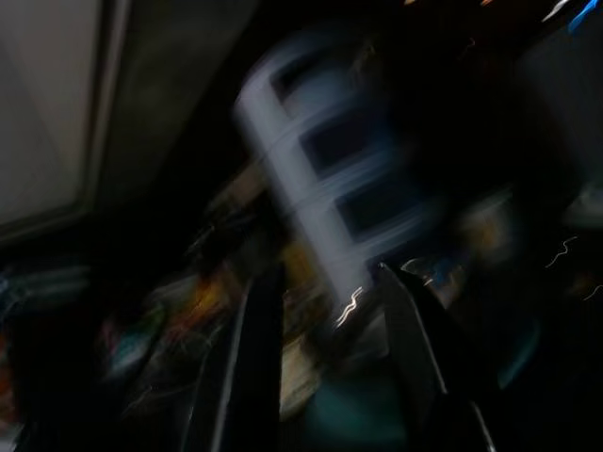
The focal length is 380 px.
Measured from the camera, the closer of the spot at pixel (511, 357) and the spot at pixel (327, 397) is the spot at pixel (511, 357).
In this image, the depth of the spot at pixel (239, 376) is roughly three inches.
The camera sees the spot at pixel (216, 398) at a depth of three inches.
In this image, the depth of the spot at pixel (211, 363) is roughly three inches.
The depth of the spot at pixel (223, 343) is three inches.
